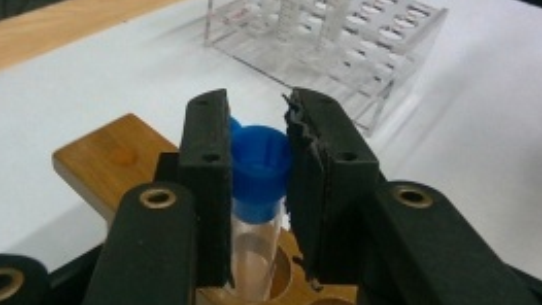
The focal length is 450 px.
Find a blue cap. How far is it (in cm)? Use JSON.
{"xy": [260, 143], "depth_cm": 9.6}
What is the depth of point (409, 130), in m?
0.321
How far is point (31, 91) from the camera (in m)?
0.310
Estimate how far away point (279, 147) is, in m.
0.094
